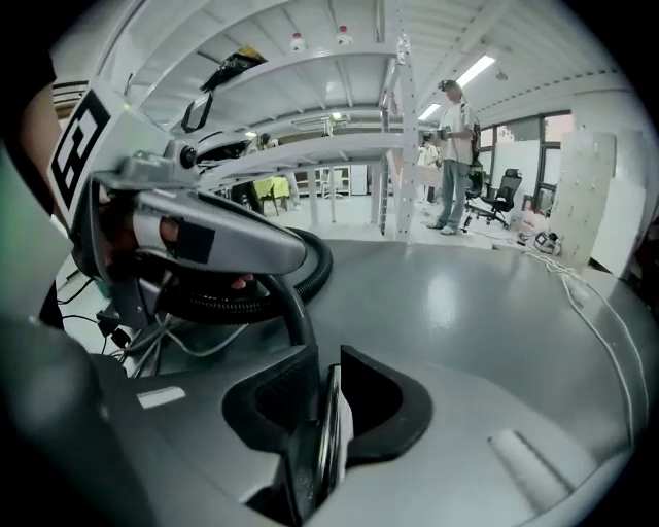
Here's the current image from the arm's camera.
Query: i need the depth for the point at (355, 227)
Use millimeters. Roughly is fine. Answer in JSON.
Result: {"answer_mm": 1093}
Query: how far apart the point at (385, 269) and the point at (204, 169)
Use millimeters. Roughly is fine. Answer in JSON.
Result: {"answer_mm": 908}
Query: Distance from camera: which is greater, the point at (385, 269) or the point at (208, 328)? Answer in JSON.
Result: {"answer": "point at (385, 269)"}
